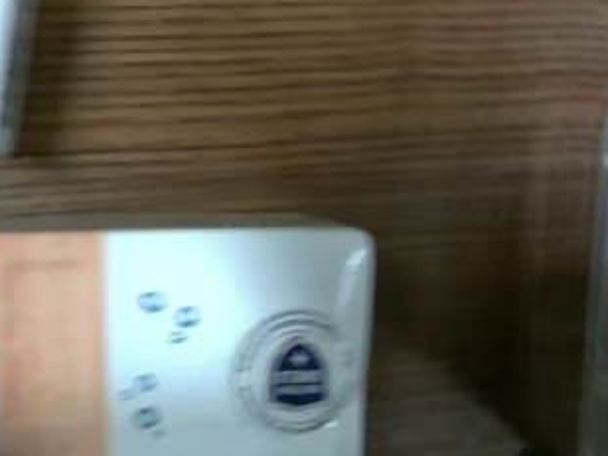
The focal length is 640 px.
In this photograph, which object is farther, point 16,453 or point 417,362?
point 417,362

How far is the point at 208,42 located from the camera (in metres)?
0.137

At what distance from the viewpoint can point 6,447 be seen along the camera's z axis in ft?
0.319

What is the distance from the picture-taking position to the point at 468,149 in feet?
0.512

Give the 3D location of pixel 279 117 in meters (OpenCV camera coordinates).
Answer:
(-0.006, -0.024, 0.143)

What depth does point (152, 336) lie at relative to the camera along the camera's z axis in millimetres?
102

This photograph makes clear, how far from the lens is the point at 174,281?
4.05 inches

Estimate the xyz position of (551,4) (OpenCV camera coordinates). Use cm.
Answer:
(5.6, -5.1, 15.9)

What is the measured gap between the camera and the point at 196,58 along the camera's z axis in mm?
136

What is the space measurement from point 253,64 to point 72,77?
0.128 ft

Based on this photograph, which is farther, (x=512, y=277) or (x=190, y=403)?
(x=512, y=277)

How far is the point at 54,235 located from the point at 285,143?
6.1 centimetres

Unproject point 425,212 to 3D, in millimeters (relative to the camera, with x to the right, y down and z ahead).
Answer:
(27, -3, 154)

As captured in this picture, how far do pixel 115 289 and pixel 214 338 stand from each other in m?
0.018

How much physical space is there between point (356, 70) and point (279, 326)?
0.067 m

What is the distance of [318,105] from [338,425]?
0.069 metres

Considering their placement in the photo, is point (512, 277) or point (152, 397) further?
point (512, 277)

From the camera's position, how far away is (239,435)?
107mm

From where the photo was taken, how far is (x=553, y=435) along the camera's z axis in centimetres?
17.1

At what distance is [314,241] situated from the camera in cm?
11.0

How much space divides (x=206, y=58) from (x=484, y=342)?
0.094 meters
